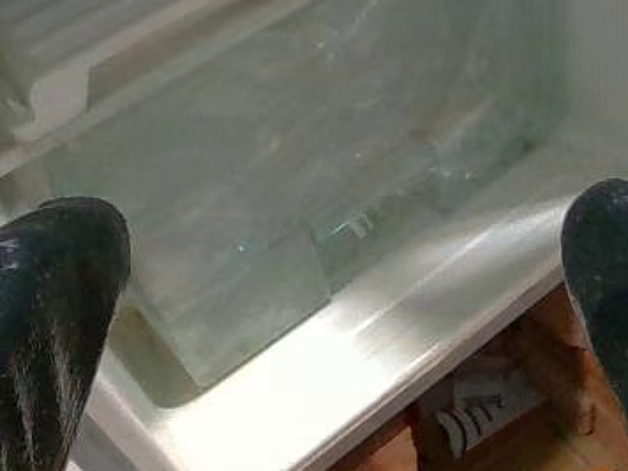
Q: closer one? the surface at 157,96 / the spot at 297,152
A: The surface at 157,96
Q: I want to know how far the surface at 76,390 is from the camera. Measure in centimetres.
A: 9.0 centimetres
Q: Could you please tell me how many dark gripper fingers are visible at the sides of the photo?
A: There are two dark gripper fingers visible.
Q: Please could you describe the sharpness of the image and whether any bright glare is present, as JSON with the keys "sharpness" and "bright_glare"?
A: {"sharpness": "somewhat blurry", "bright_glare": true}
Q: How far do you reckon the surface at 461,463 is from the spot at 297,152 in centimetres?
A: 37.7 centimetres
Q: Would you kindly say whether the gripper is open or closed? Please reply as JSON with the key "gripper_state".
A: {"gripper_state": "open"}
